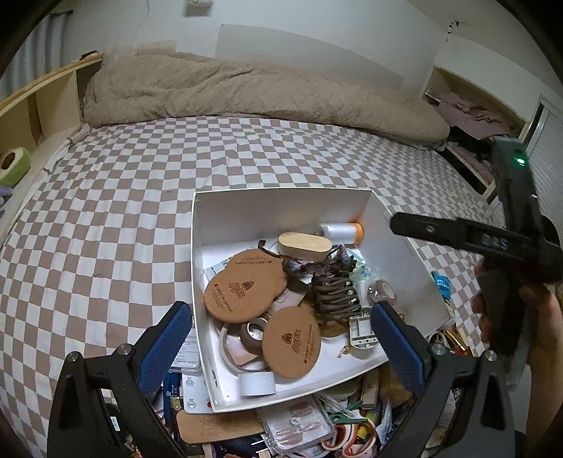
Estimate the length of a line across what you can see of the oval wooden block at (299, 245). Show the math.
Physical span: about 8.9 cm
Edges: (277, 242), (329, 251)
Apparent span = sqrt((329 - 277)^2 + (251 - 242)^2) = 53 px
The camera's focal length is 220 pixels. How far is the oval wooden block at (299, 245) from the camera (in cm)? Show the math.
Depth = focal length * physical span / apparent span = 220 * 8.9 / 53 = 36.9 cm
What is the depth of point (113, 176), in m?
0.421
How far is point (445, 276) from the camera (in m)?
0.440
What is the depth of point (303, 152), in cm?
66.8
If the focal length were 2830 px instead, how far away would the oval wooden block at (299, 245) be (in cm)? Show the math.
Depth = focal length * physical span / apparent span = 2830 * 8.9 / 53 = 475.2 cm
